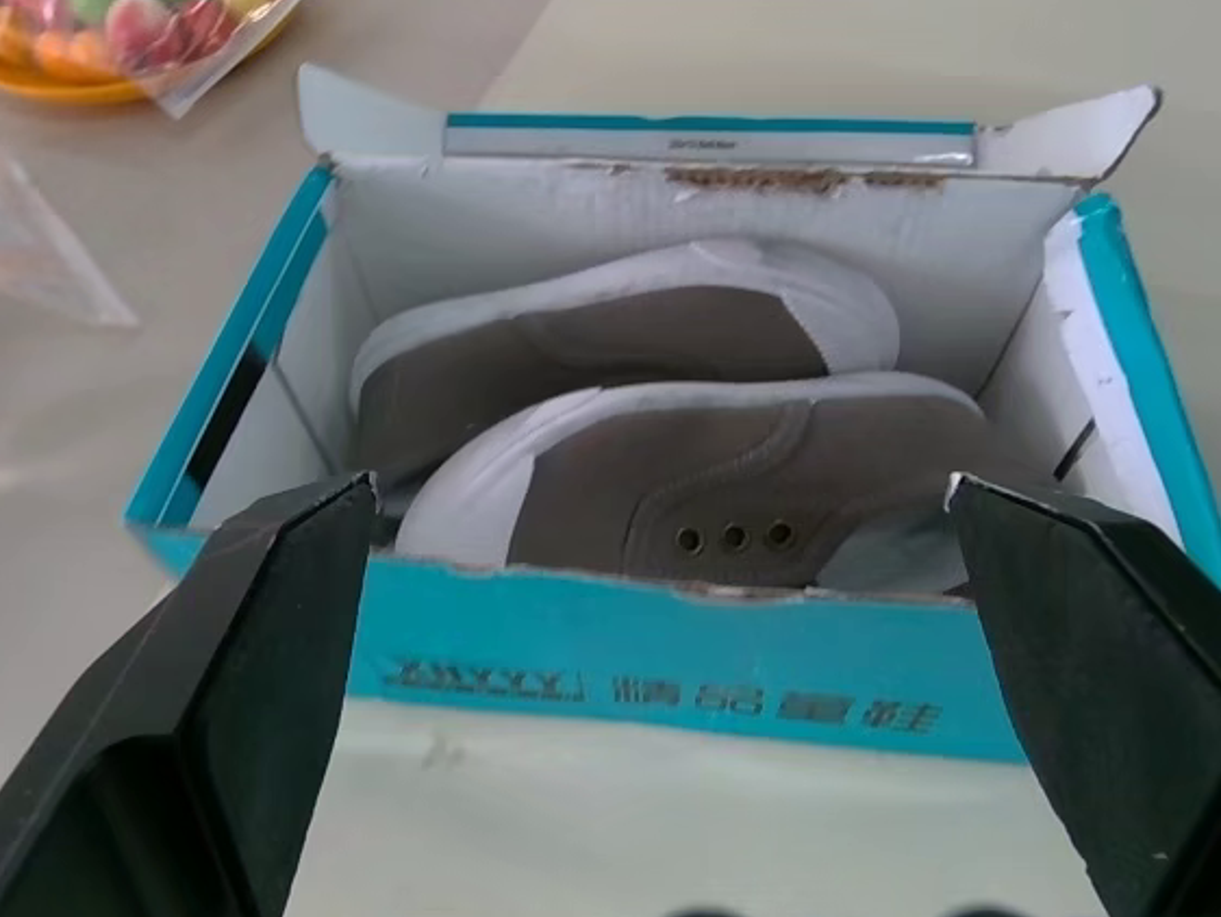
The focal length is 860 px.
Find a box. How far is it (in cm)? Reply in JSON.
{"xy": [1002, 264], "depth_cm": 22.6}
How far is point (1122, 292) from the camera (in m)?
0.191
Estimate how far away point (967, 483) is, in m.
0.101
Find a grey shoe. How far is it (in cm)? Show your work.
Position in the image: (709, 311)
Endpoints: (358, 408), (873, 285)
Apparent size = sqrt((873 - 358)**2 + (408 - 285)**2) = 529 px
Actual size ~ 14.5 cm
Depth = focal length * actual size / apparent size = 860 * 14.5 / 529 = 23.6 cm
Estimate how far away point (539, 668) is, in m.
0.199
